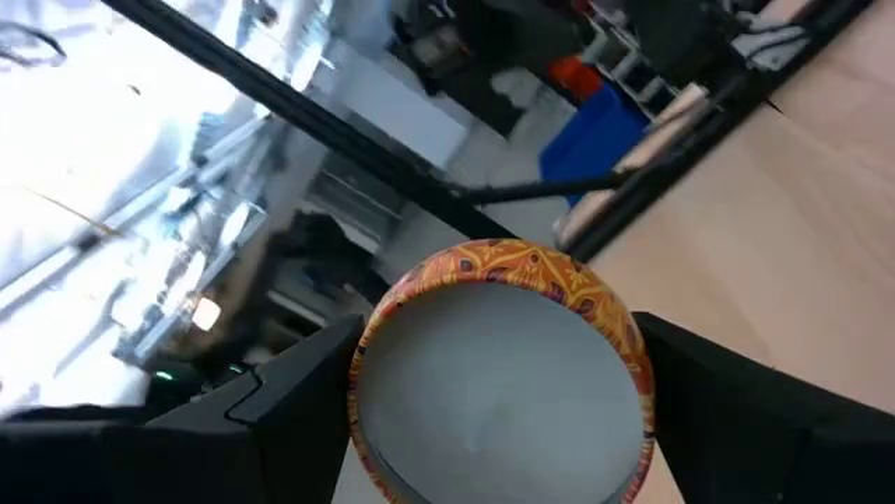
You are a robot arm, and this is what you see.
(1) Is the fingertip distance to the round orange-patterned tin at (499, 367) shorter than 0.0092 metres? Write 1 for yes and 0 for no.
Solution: 0
